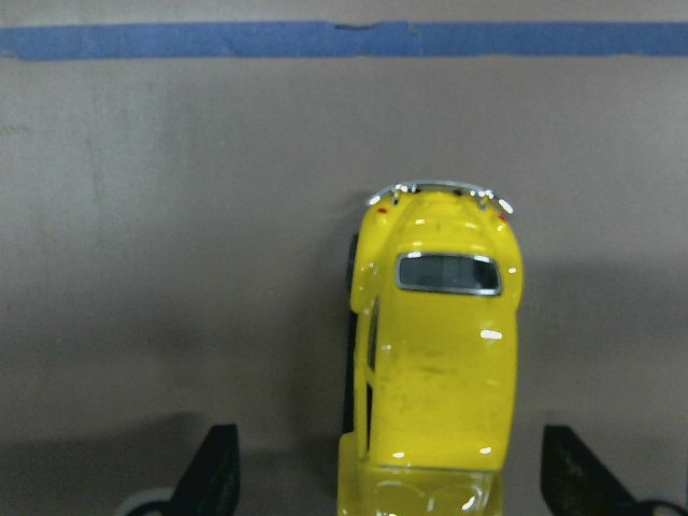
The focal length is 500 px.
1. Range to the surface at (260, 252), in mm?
~157 mm
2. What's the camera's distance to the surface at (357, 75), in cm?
~15.2 cm
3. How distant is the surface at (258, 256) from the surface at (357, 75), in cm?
~6.4 cm
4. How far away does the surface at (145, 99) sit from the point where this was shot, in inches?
~6.0 in
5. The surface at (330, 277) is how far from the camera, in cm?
~15.9 cm
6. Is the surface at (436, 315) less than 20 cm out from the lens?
yes
